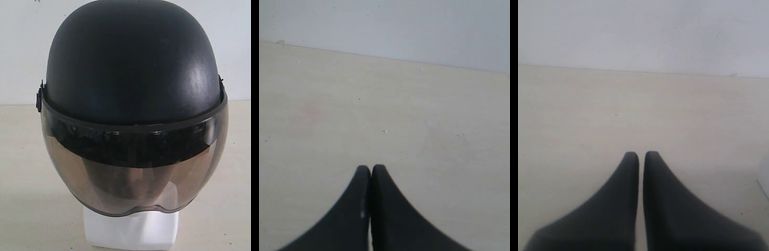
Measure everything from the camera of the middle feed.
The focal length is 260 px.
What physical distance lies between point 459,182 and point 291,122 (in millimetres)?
277

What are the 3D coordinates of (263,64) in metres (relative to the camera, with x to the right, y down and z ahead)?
(-0.268, -0.135, 0.560)

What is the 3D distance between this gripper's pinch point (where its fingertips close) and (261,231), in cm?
21.4

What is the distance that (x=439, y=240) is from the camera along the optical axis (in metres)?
0.065

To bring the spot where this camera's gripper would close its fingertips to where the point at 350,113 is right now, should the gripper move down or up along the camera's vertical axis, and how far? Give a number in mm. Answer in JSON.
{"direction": "up", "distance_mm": 50}

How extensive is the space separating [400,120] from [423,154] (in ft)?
0.289

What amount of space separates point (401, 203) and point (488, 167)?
0.364 metres

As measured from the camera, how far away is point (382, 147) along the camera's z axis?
0.409 meters

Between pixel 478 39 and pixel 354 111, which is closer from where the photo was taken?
pixel 354 111

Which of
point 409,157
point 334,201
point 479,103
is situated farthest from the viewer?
point 479,103

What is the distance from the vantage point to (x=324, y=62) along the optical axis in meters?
0.613

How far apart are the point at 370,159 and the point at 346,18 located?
0.393 metres

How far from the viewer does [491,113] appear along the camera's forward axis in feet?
1.782

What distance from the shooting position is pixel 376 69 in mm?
629

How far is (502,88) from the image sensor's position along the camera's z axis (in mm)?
652

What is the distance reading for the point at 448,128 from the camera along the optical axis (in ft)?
1.570

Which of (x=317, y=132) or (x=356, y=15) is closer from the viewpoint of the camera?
(x=317, y=132)

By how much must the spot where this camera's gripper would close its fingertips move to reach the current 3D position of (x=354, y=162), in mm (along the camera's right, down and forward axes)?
(-38, 27, 251)

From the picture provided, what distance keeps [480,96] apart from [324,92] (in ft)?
1.146

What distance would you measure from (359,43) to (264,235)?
507 millimetres

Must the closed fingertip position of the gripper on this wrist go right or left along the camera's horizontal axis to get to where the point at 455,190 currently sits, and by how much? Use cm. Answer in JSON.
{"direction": "right", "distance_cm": 10.1}

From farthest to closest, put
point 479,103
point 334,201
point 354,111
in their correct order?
point 479,103 → point 354,111 → point 334,201

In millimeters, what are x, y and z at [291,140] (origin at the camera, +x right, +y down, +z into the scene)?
(-142, 23, 388)

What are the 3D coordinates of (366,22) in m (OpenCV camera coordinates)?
(-0.044, -0.252, 0.620)

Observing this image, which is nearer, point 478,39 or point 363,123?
point 363,123

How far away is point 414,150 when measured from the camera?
415 mm

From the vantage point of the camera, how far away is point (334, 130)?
0.421 meters
